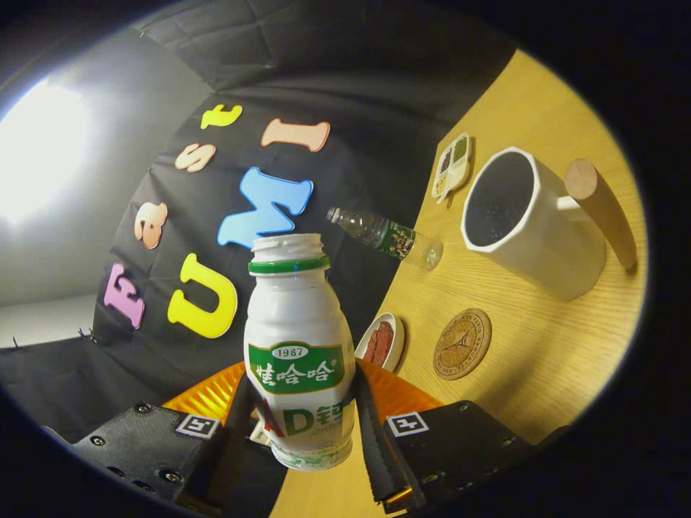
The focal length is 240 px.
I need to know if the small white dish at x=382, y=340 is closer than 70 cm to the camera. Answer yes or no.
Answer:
yes
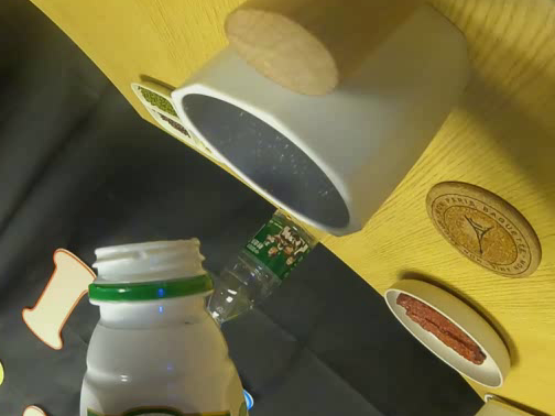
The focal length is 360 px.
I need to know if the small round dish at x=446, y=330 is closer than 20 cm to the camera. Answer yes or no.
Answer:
no
